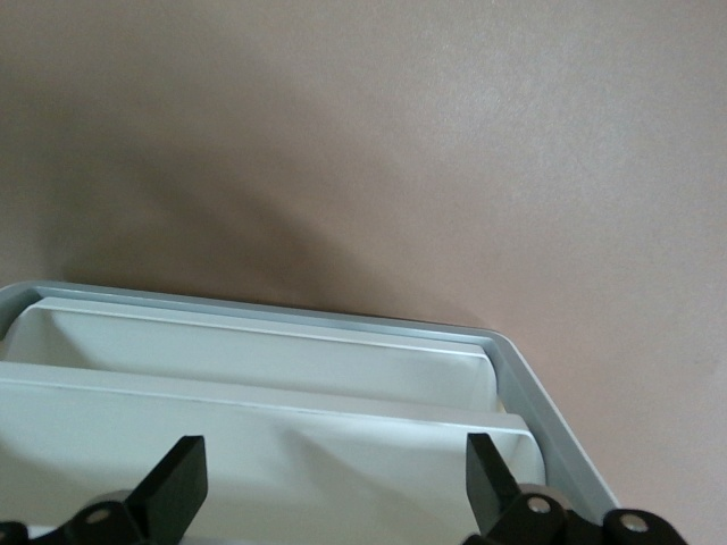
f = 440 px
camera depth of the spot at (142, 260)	255 mm
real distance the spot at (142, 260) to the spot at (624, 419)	325 mm
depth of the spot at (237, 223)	246 mm
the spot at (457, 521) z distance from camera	198 mm
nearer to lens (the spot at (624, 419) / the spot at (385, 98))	the spot at (385, 98)
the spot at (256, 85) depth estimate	219 mm
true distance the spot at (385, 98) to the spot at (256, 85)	65 mm
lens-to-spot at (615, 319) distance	267 mm
